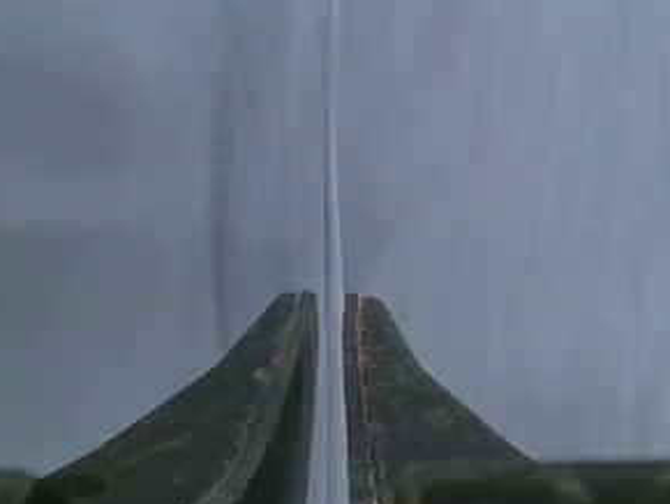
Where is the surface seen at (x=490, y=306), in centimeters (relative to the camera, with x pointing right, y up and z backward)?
(4.3, -1.5, -24.6)

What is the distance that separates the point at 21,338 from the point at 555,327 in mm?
145

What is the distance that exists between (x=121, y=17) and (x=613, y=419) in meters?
0.187

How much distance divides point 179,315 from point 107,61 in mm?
59

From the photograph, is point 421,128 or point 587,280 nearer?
point 421,128

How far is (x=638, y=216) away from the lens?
26.3 cm

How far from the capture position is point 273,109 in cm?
20.6

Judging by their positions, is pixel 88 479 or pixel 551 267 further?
pixel 551 267

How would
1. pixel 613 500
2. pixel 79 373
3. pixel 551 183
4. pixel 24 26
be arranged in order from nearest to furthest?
pixel 613 500 < pixel 24 26 < pixel 79 373 < pixel 551 183

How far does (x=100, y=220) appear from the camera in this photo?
0.194m

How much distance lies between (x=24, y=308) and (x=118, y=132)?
42 mm

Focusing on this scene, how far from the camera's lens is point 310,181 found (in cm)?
21.5

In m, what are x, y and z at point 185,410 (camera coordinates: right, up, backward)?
(-0.016, -0.017, -0.096)

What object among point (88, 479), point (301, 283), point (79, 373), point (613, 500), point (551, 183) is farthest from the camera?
point (551, 183)

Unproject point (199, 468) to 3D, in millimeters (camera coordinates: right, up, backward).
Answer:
(-12, -19, -80)

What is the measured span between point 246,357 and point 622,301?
183mm

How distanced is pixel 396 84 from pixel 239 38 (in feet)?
0.136

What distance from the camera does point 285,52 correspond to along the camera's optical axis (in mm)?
204

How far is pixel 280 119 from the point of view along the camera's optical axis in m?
0.207

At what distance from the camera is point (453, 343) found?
0.244m

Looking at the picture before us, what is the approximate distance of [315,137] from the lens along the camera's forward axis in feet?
0.696

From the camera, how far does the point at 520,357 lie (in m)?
0.255

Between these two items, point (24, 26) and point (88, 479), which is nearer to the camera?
point (88, 479)
